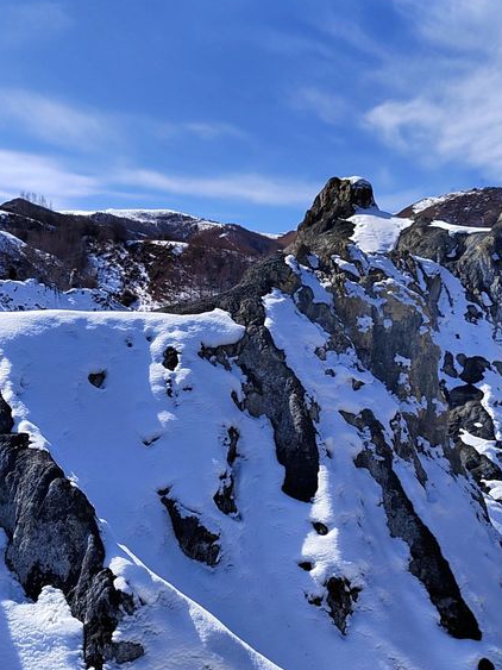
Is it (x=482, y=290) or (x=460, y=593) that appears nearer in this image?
(x=460, y=593)

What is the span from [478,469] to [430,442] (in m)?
18.6

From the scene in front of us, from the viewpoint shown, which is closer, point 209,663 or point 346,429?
point 209,663

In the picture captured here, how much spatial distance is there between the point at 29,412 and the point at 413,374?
20751mm

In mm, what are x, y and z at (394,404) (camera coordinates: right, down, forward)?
(6024, 2884, 24719)

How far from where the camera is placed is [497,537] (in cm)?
2306

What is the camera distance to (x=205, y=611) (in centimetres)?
1338

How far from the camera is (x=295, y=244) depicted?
1350 inches

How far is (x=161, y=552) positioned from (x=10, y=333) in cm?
847

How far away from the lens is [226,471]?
17.9 metres

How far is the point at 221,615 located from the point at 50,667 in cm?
457

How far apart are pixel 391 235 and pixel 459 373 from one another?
19.0 metres

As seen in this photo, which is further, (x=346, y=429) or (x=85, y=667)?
(x=346, y=429)

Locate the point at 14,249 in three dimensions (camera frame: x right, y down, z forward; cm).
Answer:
(-3184, -1159, 7770)

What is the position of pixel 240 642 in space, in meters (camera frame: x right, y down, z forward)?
(-0.23, 6.79, 13.09)

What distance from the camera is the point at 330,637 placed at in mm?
15678

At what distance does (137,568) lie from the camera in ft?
43.7

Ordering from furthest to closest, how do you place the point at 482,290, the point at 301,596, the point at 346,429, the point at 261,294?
the point at 482,290
the point at 261,294
the point at 346,429
the point at 301,596

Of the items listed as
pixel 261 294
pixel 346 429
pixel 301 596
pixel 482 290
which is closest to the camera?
pixel 301 596

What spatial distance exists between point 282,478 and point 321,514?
5.65ft

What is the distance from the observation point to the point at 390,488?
20575 millimetres

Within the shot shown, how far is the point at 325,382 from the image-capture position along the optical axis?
75.2ft

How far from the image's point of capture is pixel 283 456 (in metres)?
19.8
